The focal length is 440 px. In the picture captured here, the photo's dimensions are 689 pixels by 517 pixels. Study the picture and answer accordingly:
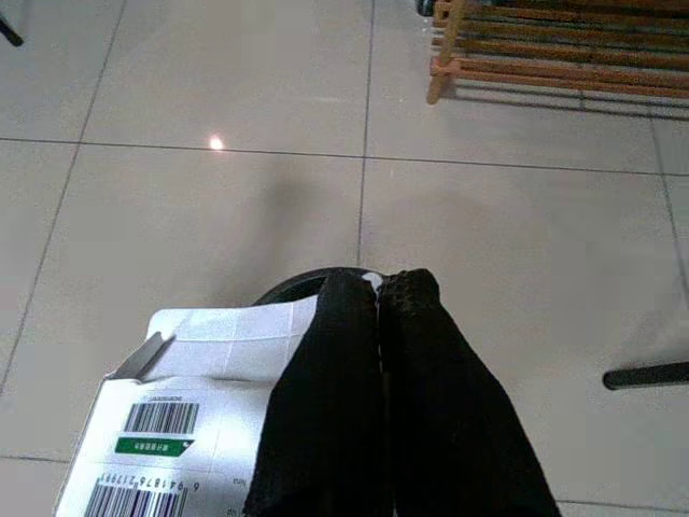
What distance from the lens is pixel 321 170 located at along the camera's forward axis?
772 millimetres

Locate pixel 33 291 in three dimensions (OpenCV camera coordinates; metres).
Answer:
(-0.513, 0.065, 0.714)

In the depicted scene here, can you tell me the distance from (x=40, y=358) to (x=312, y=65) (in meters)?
0.695

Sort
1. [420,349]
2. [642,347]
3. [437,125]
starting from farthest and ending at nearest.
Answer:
[437,125] → [642,347] → [420,349]

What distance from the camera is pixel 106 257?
729 millimetres

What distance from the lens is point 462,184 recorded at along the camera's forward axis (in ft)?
2.487

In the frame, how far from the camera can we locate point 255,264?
0.719 meters

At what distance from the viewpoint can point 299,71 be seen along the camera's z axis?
0.839 metres

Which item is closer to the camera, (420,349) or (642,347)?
(420,349)

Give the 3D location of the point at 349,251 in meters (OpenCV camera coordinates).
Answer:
(0.010, -0.002, 0.723)

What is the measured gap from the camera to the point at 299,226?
0.740m

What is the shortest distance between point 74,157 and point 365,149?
0.536m

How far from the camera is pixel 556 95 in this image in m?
0.810

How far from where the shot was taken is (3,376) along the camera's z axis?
0.669 meters

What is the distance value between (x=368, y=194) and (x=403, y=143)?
4.66 inches

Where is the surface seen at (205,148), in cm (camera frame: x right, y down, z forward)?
(-25.4, -19.2, 79.4)

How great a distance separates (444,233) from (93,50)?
785 millimetres

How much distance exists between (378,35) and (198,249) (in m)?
0.546

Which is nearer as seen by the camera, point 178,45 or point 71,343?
point 71,343

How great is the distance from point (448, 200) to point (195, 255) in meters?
0.441

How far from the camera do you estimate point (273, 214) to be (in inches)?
29.43

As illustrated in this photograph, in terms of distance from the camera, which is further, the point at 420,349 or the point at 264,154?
the point at 264,154

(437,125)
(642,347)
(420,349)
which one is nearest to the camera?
(420,349)
